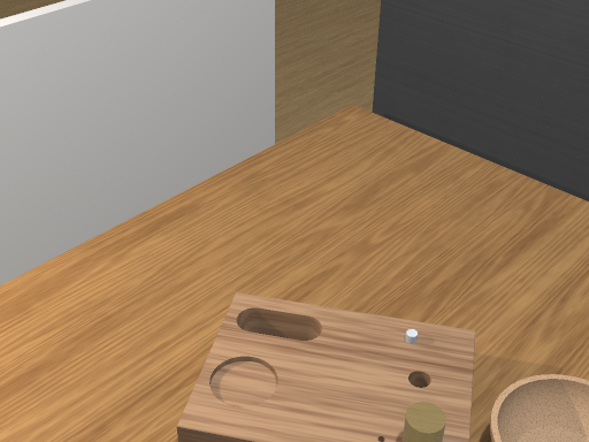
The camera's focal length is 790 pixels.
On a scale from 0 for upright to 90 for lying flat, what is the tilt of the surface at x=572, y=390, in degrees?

13°.

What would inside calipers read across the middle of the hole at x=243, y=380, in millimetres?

54 millimetres.

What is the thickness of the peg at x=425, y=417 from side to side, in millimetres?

28 millimetres.

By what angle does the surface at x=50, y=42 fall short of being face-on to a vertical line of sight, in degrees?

90°.

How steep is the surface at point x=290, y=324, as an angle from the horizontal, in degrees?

90°.

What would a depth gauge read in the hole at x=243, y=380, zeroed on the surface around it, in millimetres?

6 millimetres.

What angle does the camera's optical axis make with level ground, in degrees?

35°.

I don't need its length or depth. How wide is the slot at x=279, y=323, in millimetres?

31 millimetres.

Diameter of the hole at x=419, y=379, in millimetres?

18 millimetres.

